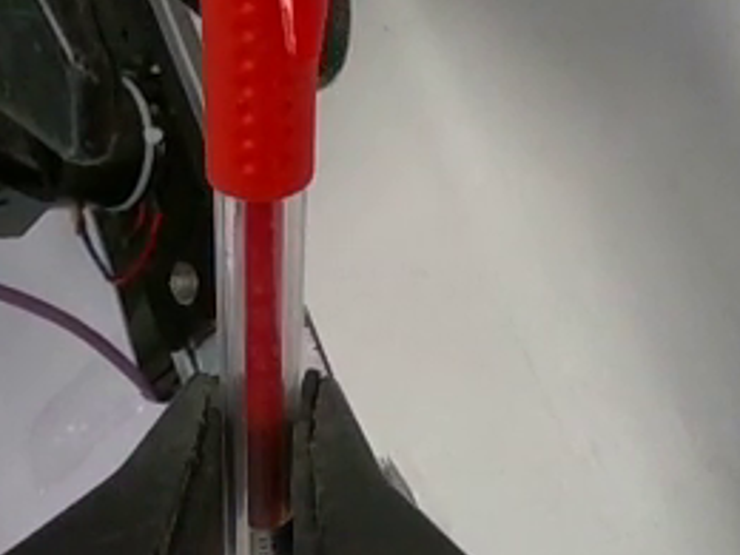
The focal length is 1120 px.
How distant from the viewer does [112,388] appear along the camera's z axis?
1.898ft

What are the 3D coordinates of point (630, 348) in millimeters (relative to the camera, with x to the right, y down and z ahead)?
(83, 23, 360)

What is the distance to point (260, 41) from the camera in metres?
0.095

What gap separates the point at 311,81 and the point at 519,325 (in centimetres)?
29.8

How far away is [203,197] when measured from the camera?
50.3 centimetres

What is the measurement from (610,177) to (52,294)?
36.5cm

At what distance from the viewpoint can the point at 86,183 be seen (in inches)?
19.50

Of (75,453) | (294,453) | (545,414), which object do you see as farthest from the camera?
(75,453)

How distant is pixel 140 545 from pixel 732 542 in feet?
0.944

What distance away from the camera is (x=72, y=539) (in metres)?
0.089

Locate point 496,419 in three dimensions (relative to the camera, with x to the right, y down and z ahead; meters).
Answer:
(0.045, 0.051, 0.401)

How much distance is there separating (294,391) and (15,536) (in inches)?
23.81

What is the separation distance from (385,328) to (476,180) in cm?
7.3

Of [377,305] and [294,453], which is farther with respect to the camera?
[377,305]

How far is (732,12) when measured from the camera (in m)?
0.330

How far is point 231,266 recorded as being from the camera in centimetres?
11.0

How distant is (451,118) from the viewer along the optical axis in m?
0.409

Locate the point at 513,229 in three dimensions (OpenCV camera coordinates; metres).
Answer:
(0.049, -0.017, 0.391)

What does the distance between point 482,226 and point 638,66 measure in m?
0.080

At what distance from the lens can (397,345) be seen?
0.433 metres

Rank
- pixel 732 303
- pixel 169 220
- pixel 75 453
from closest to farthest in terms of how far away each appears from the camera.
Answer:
1. pixel 732 303
2. pixel 169 220
3. pixel 75 453

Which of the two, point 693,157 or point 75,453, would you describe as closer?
point 693,157
